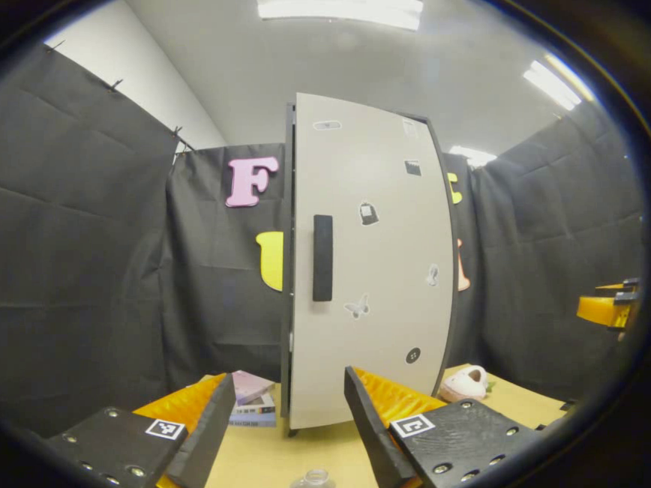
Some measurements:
(1) Judge whether the spot at (x=280, y=136) lies more than 1 m away from the camera. Yes or no?
Solution: Yes
(2) Range to the spot at (x=473, y=183)? Measure in m.
Solution: 1.22 m
(3) How far from the camera would you say the spot at (x=198, y=126) is? Measure in m.
Solution: 2.07 m
(4) How far does the spot at (x=473, y=183) sit from the spot at (x=198, y=126)? Measure in m.
Solution: 2.69 m
